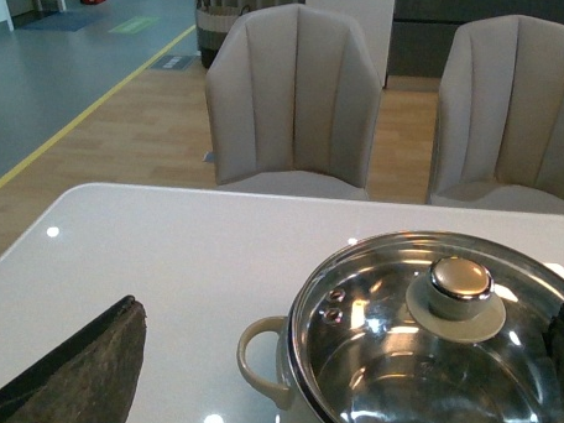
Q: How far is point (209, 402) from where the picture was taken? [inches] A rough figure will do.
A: Its depth is about 19 inches.
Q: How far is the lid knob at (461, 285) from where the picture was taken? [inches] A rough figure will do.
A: Its depth is about 13 inches.
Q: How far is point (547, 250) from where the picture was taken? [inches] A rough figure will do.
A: Its depth is about 28 inches.
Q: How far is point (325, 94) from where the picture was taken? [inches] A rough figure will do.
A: Its depth is about 56 inches.
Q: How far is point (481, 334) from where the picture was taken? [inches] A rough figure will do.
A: Its depth is about 12 inches.
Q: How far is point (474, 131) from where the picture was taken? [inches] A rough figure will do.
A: Its depth is about 54 inches.
